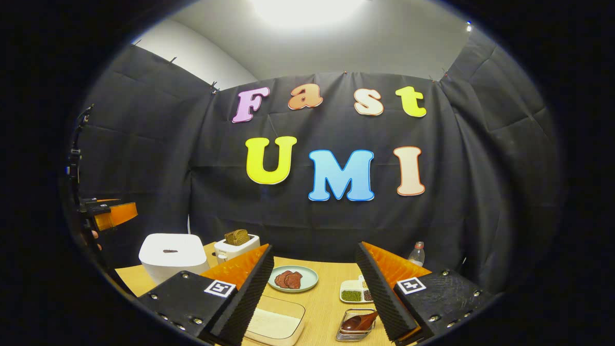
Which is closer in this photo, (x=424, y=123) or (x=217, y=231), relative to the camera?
(x=424, y=123)

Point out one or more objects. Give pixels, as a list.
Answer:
- wooden spoon [359,322]

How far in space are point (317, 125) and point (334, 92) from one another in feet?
0.997

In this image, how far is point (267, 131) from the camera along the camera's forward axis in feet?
3.315

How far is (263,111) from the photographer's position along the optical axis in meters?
1.048

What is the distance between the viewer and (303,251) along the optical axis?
86.2 cm

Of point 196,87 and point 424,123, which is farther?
point 196,87

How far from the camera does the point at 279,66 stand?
208.9 cm

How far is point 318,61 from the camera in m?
1.952

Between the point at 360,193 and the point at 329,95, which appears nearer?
the point at 360,193

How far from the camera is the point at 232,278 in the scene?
7.6 centimetres

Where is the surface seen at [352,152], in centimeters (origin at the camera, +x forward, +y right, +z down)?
(88.4, 24.6, -13.1)

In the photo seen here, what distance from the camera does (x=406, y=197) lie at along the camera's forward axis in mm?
756

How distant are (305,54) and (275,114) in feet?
5.663

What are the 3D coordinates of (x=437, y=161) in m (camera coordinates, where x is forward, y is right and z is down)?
(0.715, 0.723, -0.077)

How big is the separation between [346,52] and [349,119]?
69.55 inches

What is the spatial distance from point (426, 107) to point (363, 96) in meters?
0.437

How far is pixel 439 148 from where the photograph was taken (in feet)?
2.354
